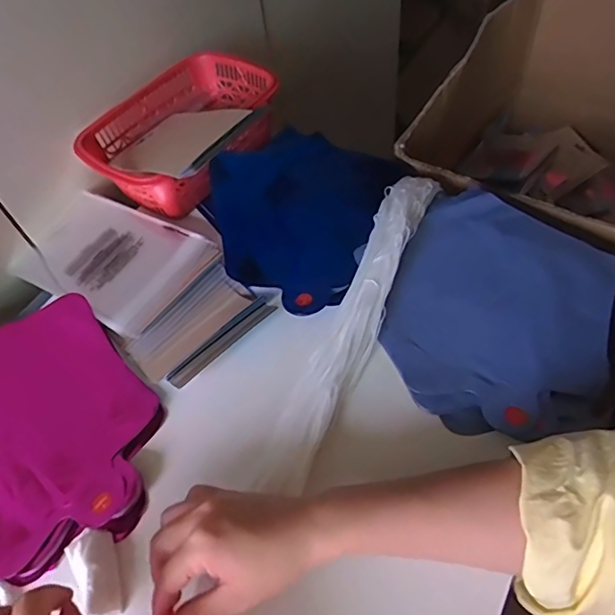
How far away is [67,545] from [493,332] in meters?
0.383

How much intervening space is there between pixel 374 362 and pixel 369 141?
0.874 metres

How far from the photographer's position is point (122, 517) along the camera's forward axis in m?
0.399

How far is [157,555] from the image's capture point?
0.335m

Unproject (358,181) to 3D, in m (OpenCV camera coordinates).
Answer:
(0.059, -0.145, 0.600)

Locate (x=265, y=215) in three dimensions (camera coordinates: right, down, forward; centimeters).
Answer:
(-4.3, -9.6, 54.5)

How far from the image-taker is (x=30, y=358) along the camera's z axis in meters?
0.487

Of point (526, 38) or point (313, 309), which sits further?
point (526, 38)

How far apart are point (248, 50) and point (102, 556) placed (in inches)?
26.79

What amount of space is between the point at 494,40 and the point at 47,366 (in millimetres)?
776

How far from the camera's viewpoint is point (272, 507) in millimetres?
340

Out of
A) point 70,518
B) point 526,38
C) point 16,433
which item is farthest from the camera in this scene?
point 526,38

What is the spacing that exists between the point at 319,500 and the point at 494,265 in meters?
0.299

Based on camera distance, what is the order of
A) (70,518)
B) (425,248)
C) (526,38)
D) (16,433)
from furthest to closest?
(526,38) → (425,248) → (16,433) → (70,518)

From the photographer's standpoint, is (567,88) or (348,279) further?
(567,88)

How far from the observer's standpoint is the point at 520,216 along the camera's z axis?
1.807 ft

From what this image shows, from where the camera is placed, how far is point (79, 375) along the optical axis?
48.0 cm

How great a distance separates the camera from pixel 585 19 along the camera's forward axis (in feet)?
3.210

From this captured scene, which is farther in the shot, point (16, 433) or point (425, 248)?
point (425, 248)

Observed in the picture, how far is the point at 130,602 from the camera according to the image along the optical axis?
0.373m

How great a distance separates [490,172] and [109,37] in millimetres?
644

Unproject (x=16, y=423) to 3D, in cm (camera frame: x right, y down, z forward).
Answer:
(-25.3, 10.1, 45.2)

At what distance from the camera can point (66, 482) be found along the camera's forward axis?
41.9 centimetres
